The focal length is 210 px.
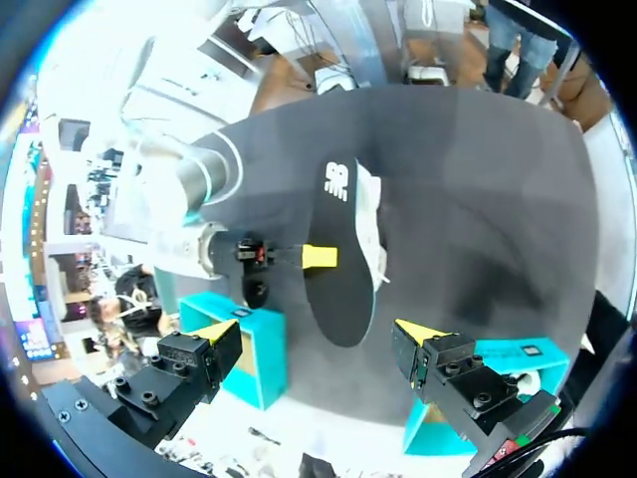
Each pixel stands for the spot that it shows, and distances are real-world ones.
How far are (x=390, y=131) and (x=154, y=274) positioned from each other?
50.59 inches

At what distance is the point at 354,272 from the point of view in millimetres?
247

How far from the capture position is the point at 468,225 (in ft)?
1.231

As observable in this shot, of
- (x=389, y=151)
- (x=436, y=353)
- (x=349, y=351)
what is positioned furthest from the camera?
(x=349, y=351)

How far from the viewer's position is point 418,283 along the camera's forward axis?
42.6 cm

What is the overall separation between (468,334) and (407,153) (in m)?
0.449

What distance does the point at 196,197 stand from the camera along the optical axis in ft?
1.064

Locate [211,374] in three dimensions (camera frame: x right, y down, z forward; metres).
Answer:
(-0.047, 0.058, 0.072)

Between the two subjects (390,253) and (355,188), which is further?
(390,253)

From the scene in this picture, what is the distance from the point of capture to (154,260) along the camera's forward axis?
335 mm

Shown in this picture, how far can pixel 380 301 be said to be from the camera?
1.518ft

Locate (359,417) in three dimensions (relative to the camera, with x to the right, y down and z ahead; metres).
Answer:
(0.133, 0.539, 0.479)

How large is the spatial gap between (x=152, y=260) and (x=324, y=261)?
361 mm

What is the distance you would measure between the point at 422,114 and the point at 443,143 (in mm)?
95

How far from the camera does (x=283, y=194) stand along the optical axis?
22.25 inches

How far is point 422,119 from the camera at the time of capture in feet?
1.317

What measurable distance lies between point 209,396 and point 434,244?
465mm

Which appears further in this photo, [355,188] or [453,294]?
[453,294]

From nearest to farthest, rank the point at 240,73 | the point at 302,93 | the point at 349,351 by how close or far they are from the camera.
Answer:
the point at 349,351 → the point at 302,93 → the point at 240,73

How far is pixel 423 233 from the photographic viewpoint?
0.420 meters

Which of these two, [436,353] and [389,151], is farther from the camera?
[389,151]

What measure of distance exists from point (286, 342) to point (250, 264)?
0.406 meters

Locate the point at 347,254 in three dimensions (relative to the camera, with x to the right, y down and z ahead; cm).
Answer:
(3.7, 1.3, 25.2)
